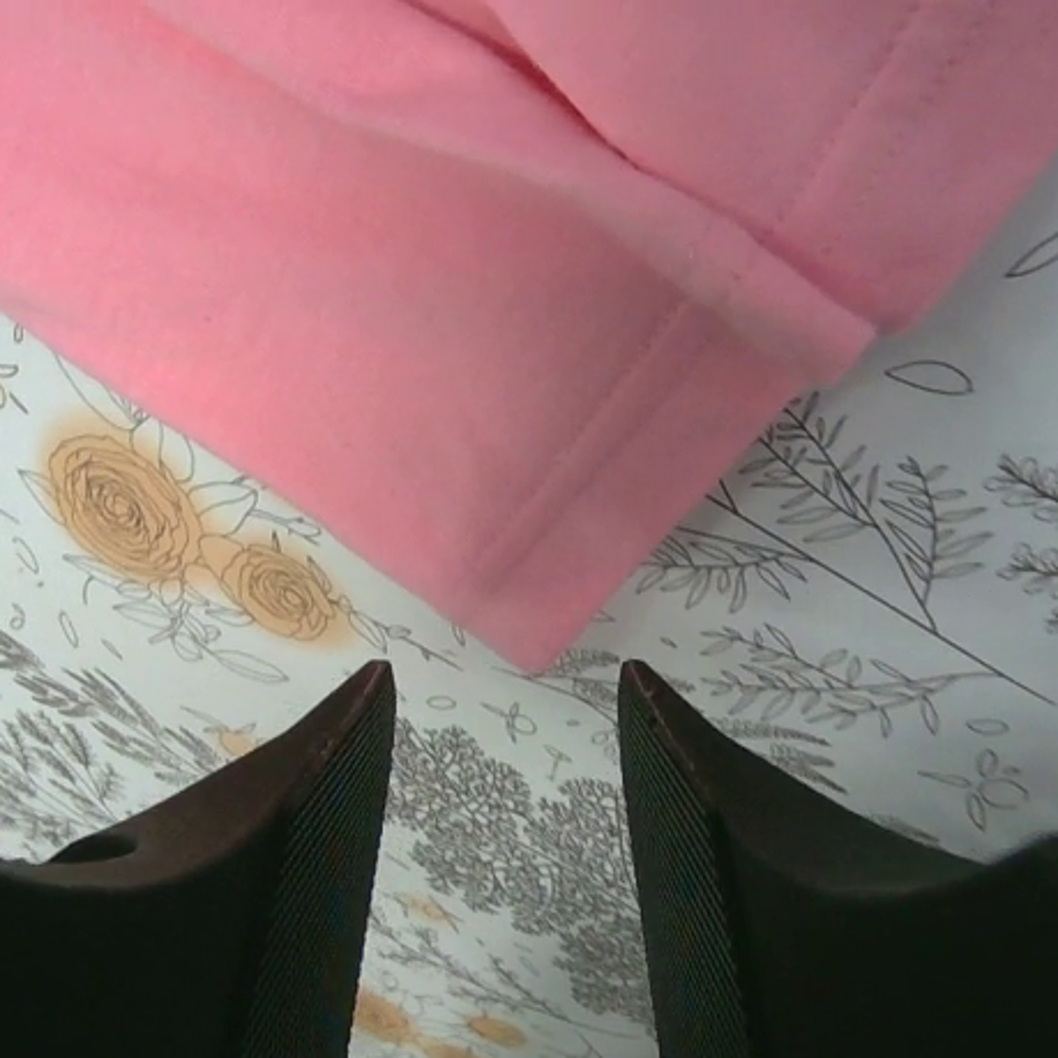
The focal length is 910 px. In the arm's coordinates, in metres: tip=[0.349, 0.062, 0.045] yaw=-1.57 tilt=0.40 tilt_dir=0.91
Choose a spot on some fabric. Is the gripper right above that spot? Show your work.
Fabric: at (482, 270)
Going straight down, the gripper lands at: (547, 593)
Offset right in the picture ≈ -0.012 m
Offset up in the picture ≈ 0.058 m
Picture right, in the arm's axes = (cos(yaw), sin(yaw)) = (cos(-1.57), sin(-1.57)) = (0.001, -1.000)
Picture up, in the arm's axes = (-sin(yaw), cos(yaw)) = (1.000, 0.001)
Move = offset right * picture right + offset up * picture up = -0.012 * (0.001, -1.000) + 0.058 * (1.000, 0.001) = (0.058, 0.012) m
New position = tip + move = (0.349, 0.062) + (0.058, 0.012) = (0.407, 0.074) m
Length of the move = sqrt(0.058^2 + 0.012^2) = 0.059 m
Lined up (within 0.02 m)? 0.059 >= 0.02, so no
